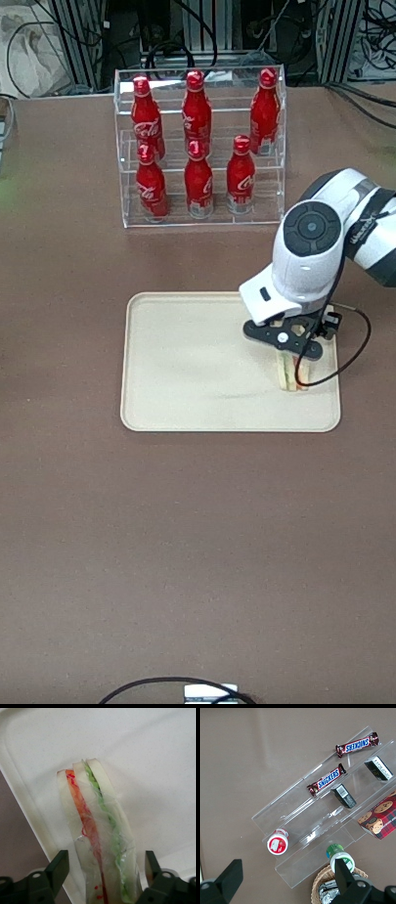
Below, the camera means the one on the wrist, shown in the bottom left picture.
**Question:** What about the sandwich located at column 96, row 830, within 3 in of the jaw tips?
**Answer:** Yes

